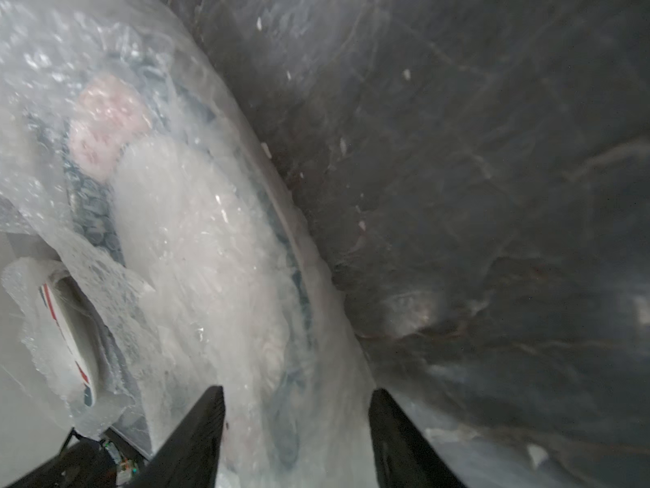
Estimate how much forward motion is left before the fingertips draw even with the bubble wrap sheet near (93,143). No need to be exact. 7 centimeters
I need to point straight at the bubble wrap sheet near (93,143). How much left/right, how much up/down? No need to be exact. 10 centimeters to the left, 7 centimeters up
